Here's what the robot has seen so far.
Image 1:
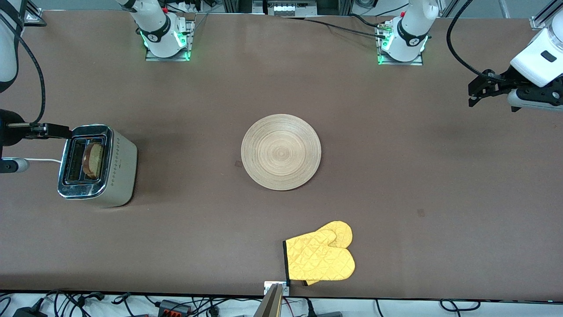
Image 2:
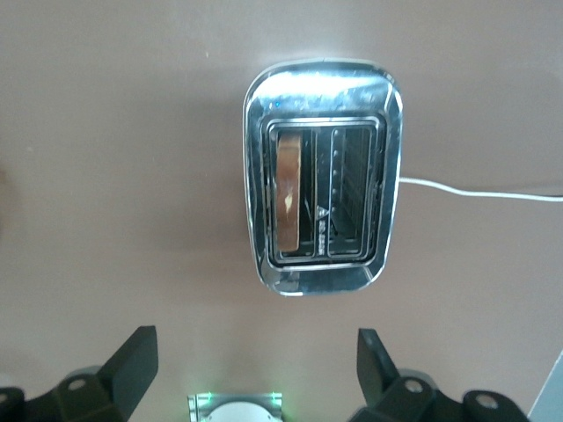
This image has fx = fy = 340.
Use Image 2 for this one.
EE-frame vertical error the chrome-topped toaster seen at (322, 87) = 154mm up
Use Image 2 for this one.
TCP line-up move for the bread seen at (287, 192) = 16mm to the right; 58mm up
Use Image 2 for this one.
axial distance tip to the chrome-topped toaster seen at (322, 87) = 157mm
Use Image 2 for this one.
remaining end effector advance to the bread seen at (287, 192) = 183mm
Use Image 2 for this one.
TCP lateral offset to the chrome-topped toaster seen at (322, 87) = 47mm to the right
